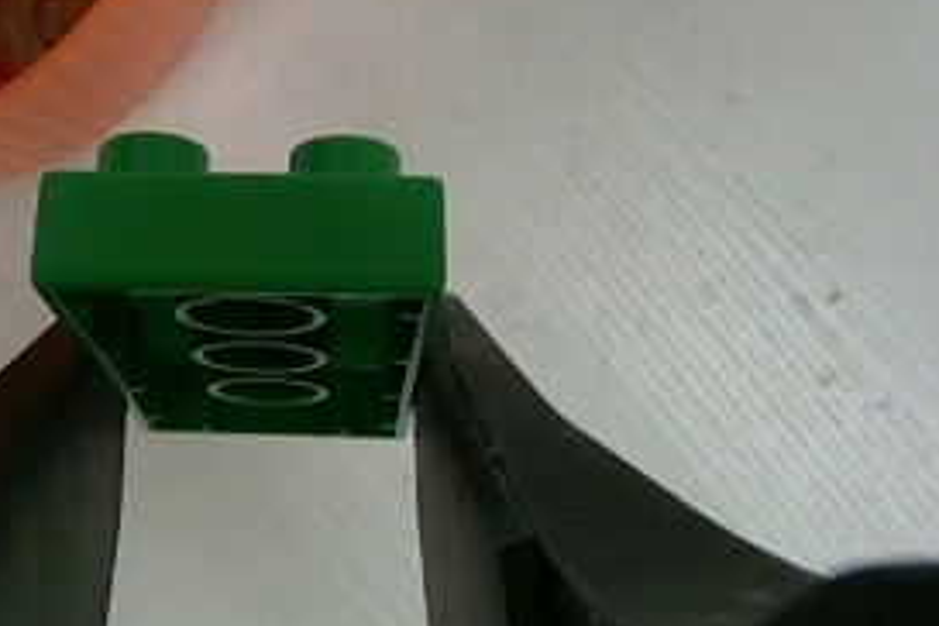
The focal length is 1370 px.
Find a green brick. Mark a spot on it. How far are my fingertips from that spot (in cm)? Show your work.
Where the fingertips would meet: pixel (272, 330), depth ≈ 14.9 cm
Green brick: pixel (318, 335), depth ≈ 13.1 cm
Forward = object depth - fingertip depth = 13.1 - 14.9 = -1.8 cm
Right of the fingertips ≈ 0.5 cm
Down from the fingertips ≈ -0.2 cm
Straight-line distance = √(forward² + right² + down²) = √((-1.8)² + 0.5² + (-0.2)²) = 1.9 cm
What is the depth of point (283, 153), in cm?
32.3
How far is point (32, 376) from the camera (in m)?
0.118
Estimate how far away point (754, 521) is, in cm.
30.5
